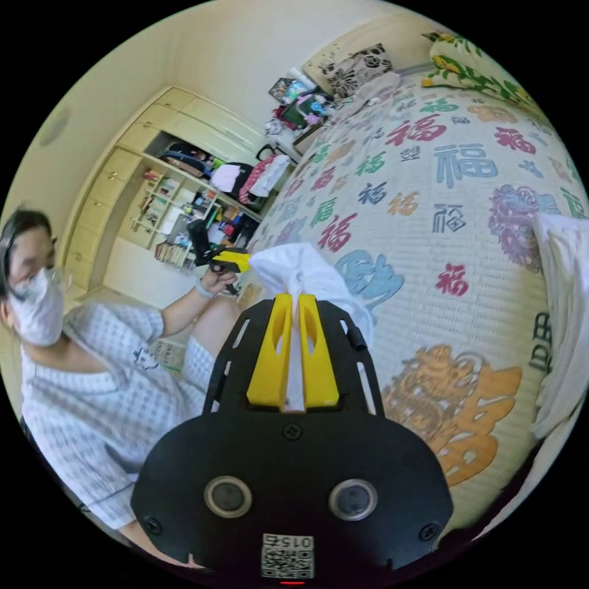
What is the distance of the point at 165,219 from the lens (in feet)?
7.462

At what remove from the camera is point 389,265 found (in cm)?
28.8

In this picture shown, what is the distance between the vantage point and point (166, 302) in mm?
2632

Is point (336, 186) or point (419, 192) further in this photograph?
point (336, 186)

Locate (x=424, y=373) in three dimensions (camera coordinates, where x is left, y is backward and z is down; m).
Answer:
(-0.174, -0.183, 0.101)

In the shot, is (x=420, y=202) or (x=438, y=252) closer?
(x=438, y=252)

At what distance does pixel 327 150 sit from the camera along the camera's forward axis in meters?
0.782

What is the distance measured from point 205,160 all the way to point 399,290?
325.7 centimetres

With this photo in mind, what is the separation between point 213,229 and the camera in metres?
2.591

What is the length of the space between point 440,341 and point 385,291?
126 millimetres

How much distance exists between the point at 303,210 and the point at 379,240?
0.441 m

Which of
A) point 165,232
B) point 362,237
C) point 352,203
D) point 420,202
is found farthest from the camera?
point 165,232

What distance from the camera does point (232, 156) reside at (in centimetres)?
201.2

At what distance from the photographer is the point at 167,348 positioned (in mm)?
1924

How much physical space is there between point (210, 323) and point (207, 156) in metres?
2.991

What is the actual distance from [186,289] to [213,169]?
2.094 m

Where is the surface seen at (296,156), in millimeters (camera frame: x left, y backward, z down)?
(4, -1835, -1881)

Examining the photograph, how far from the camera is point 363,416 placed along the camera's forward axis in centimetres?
4.8

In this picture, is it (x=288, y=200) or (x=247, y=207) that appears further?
(x=247, y=207)

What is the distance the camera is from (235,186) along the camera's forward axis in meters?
1.720

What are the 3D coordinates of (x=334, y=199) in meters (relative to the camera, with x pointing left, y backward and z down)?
(-0.126, -0.512, -0.332)

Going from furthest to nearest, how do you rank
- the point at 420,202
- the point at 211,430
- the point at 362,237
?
the point at 362,237
the point at 420,202
the point at 211,430

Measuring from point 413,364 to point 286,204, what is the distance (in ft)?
3.040
